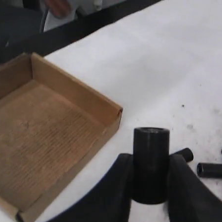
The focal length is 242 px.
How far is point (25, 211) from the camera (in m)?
0.213
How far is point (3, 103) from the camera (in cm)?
31.2
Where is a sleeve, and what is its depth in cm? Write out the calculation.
Location: (151, 144)
Opposite edges: (150, 204), (151, 127)
Span in the image = sqrt((151 - 150)^2 + (204 - 127)^2) = 77 px
Real span ≈ 3.3 cm
Depth = focal length * real span / span in the image = 242 * 3.3 / 77 = 10.4 cm
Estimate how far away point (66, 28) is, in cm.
44.2
